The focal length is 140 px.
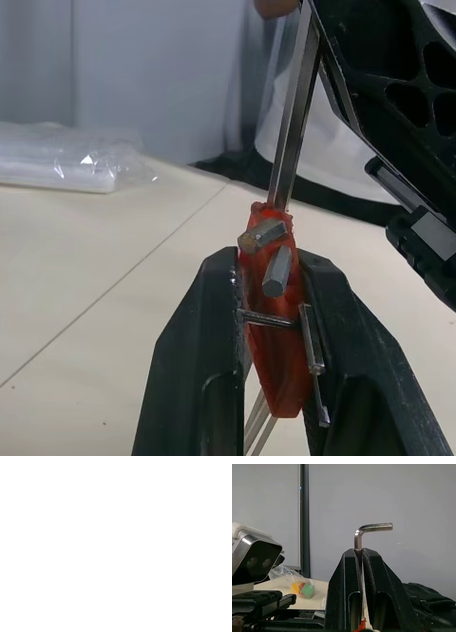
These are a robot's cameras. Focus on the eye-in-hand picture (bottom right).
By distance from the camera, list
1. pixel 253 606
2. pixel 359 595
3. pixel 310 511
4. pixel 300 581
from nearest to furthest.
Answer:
pixel 359 595, pixel 253 606, pixel 300 581, pixel 310 511

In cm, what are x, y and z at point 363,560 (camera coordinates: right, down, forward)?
(1.3, 0.8, 8.9)

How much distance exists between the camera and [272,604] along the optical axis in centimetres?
11.7

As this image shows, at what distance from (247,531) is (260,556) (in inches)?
0.83

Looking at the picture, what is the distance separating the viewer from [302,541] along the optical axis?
1.02 metres

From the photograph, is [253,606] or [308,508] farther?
[308,508]

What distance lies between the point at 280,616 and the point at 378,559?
0.351 ft

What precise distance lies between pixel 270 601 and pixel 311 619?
0.125ft

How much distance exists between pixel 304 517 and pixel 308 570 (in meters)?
0.39

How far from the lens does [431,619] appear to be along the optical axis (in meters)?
0.36

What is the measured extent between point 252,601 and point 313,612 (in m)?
0.05

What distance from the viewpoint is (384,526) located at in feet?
0.31

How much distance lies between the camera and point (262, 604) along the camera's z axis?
0.10 metres

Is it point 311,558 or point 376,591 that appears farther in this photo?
point 311,558

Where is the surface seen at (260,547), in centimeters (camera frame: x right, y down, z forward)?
(-6.3, 0.0, 10.4)

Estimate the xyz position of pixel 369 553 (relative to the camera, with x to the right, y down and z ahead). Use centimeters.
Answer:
(1.5, 0.3, 8.3)

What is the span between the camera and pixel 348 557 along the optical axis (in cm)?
7.9

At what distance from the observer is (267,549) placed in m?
0.11

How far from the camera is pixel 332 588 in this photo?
6.4 cm

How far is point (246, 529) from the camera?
0.344 ft

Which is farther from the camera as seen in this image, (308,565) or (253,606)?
(308,565)

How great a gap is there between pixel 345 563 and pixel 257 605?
0.07m

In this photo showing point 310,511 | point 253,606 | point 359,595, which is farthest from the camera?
point 310,511
